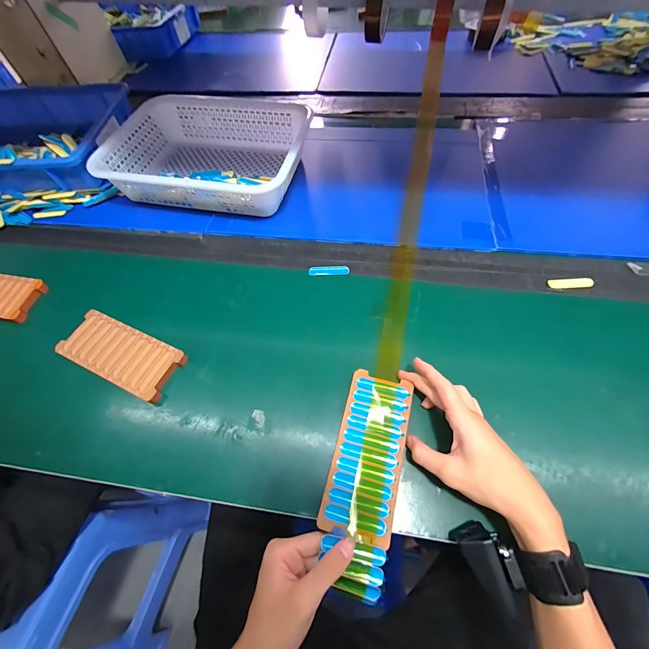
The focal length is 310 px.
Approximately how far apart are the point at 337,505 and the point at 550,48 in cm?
119.3

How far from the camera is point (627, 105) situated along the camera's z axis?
2.269ft

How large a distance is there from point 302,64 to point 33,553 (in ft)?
6.34

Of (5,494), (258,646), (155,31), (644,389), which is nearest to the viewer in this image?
(258,646)

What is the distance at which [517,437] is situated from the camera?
1.177 feet

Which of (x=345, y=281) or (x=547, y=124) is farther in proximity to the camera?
(x=547, y=124)

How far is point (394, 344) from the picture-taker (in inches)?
15.38

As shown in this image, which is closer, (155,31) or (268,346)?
(268,346)

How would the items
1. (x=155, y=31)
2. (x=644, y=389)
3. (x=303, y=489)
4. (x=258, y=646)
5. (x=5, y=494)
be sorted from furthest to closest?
(x=155, y=31) → (x=5, y=494) → (x=644, y=389) → (x=303, y=489) → (x=258, y=646)

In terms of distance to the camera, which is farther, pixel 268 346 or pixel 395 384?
pixel 268 346

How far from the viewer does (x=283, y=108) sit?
61.5 centimetres

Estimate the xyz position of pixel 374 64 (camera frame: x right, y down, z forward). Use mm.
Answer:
(147, -764, 921)

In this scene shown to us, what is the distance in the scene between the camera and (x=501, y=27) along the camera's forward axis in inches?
21.59

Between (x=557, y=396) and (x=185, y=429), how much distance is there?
18.05 inches

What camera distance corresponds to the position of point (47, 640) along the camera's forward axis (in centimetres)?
51.9

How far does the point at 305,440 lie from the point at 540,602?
0.25 m

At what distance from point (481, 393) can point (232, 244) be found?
0.44 meters

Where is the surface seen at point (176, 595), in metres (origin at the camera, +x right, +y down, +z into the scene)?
(-0.409, 0.749, 0.863)

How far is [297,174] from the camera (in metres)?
0.62

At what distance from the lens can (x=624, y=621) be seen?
78.5 cm

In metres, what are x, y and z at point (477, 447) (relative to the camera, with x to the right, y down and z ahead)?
(0.146, 0.117, 0.298)

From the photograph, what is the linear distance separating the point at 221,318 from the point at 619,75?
105.2 centimetres

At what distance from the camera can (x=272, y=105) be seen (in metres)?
0.62
